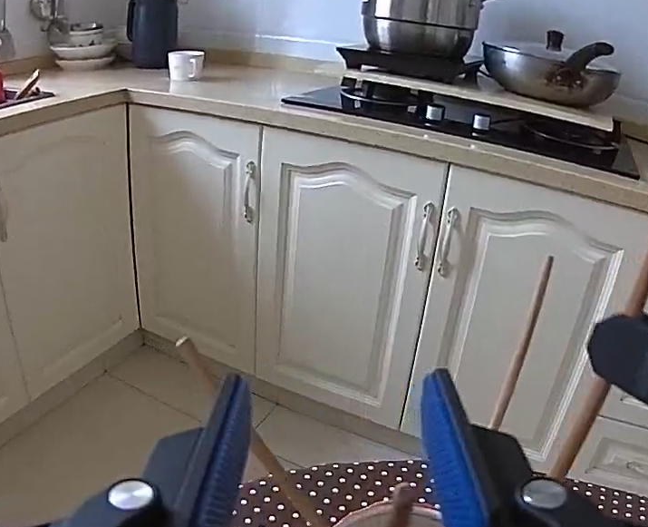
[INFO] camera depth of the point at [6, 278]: 1080 mm
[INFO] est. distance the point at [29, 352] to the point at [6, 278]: 208 mm
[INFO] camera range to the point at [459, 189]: 999 mm
